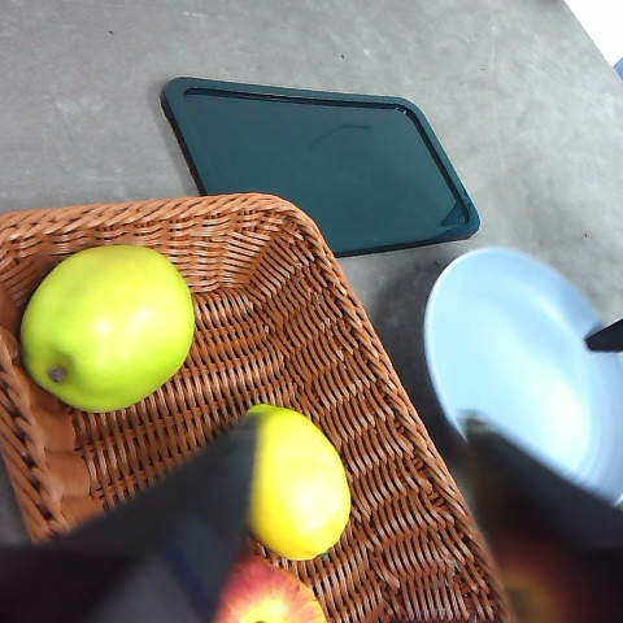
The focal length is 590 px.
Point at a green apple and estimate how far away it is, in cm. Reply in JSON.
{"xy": [109, 318], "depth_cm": 25.3}
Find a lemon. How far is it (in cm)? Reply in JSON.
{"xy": [299, 499], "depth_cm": 27.6}
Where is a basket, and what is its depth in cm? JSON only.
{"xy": [284, 336], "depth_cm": 37.3}
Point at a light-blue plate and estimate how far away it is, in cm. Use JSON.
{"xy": [510, 357], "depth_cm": 49.6}
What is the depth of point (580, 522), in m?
0.083
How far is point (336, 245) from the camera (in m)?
0.451
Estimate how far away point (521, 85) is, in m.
0.769
